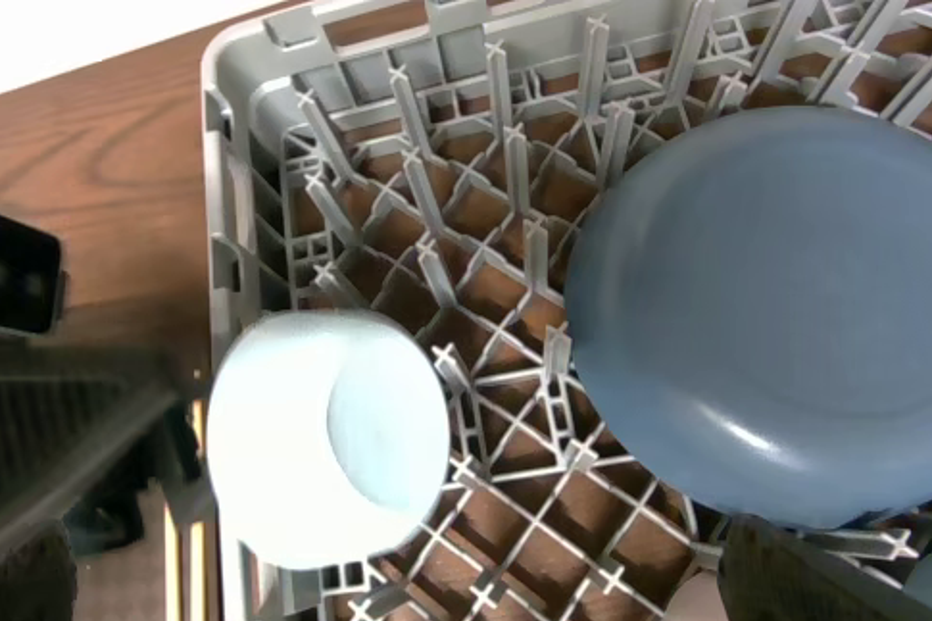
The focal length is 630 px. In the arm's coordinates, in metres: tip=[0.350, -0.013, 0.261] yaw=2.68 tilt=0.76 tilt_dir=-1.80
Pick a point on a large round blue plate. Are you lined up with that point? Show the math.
Large round blue plate: at (775, 306)
Spot straight below the gripper: (507, 551)
Error right in the picture ≈ 0.118 m
Error up in the picture ≈ 0.097 m
Picture right, in the arm's axes = (cos(yaw), sin(yaw)) = (cos(2.68), sin(2.68)) = (-0.895, 0.445)
Picture up, in the arm's axes = (-sin(yaw), cos(yaw)) = (-0.445, -0.895)
Move = error right × picture right + error up × picture up = 0.118 × (-0.895, 0.445) + 0.097 × (-0.445, -0.895) = (-0.149, -0.034) m
Target = tip + move = (0.350, -0.013) + (-0.149, -0.034) = (0.201, -0.047) m
Length of the move = √((-0.149)² + (-0.034)²) = 0.153 m
Lined up (within 0.02 m)? 0.153 ≥ 0.02, so no
